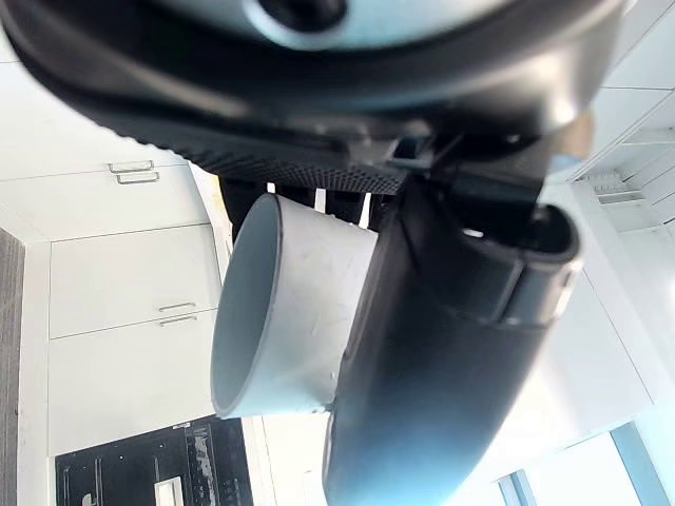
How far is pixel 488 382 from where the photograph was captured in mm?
72

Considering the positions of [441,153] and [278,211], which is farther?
[278,211]

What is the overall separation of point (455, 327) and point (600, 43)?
0.177 feet

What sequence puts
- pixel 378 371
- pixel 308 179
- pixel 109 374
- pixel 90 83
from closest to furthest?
pixel 90 83 → pixel 378 371 → pixel 308 179 → pixel 109 374

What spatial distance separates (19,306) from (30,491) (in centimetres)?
63.5

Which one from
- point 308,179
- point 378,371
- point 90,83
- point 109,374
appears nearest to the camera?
point 90,83

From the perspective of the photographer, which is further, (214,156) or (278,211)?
(278,211)

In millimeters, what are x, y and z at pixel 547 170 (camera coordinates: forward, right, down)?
(61, 37, -18)

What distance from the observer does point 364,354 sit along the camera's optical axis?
7.9 centimetres

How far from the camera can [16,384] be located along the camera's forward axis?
108.9 cm

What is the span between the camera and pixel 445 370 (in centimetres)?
7.1

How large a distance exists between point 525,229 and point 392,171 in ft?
0.097

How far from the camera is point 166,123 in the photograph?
60 mm

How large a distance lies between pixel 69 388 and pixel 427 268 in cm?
155.2

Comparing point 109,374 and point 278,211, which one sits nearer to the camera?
point 278,211

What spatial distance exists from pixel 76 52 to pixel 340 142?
46mm

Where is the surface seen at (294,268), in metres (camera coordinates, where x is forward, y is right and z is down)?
(0.104, -0.018, 0.001)

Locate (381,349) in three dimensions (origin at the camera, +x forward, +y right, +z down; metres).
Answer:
(0.074, 0.007, 0.020)

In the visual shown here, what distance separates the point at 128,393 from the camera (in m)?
1.165

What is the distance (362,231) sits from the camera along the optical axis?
0.119 m

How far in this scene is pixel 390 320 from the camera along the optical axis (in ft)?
0.234

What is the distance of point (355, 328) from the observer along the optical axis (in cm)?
8.3

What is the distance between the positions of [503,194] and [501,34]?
0.085 feet
